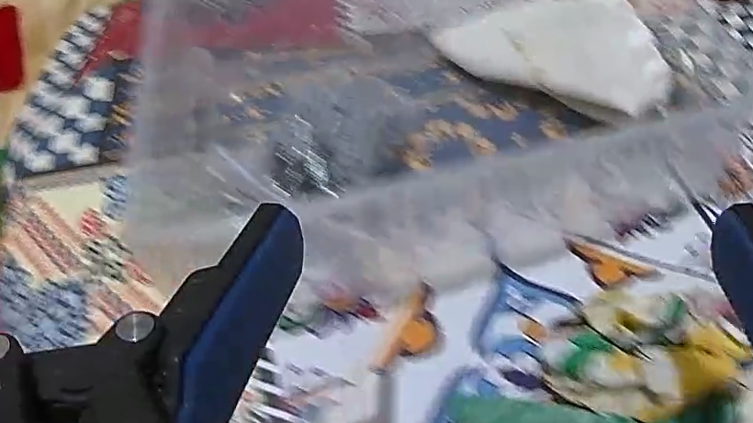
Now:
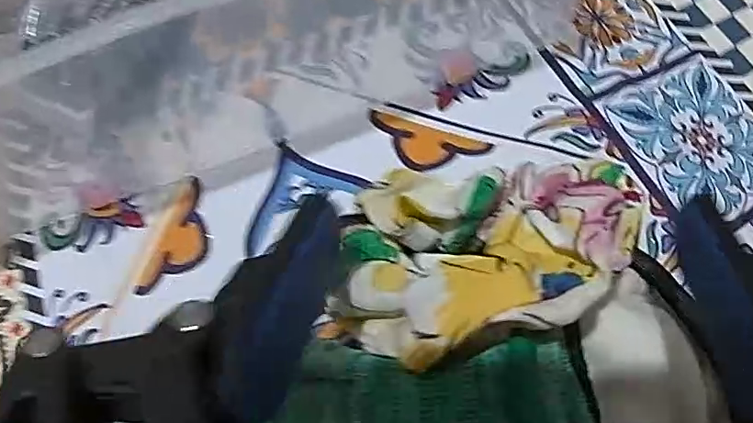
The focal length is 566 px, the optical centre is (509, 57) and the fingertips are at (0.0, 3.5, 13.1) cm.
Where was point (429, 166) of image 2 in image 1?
[614, 286]
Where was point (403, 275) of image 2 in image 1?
[634, 361]
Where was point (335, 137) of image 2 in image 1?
[539, 259]
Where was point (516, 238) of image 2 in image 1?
[712, 337]
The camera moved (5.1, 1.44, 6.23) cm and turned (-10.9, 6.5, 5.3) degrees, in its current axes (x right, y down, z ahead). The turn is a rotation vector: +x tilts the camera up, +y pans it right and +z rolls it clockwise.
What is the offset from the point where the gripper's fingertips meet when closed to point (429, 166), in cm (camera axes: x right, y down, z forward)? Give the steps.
Match in image 1: (614, 286)
Lens distortion: too large to triangulate
Depth by eye: about 18.1 cm
Right of the camera = (x - centre x) * depth / focal length = (429 - 509) * 18.1 / 566 = -2.6 cm
Down from the camera = (y - centre y) * depth / focal length = (166 - 57) * 18.1 / 566 = 3.5 cm
From the fingertips = (right, down, depth) - fingertips = (-2.6, 3.5, 18.1) - (0.0, 3.5, 13.1) = (-2.6, 0.0, 5.0) cm
Is that point where the fingertips would close? no
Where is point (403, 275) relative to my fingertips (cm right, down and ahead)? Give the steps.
Match in image 1: (634, 361)
Lens distortion: too large to triangulate
Depth by eye: about 11.3 cm
Right of the camera: about -2.3 cm
Down from the camera: about 4.7 cm
From the fingertips = (right, down, depth) - fingertips = (-2.3, 4.7, 11.3) - (0.0, 3.5, 13.1) = (-2.3, 1.2, -1.8) cm
Is that point where the fingertips would close? maybe
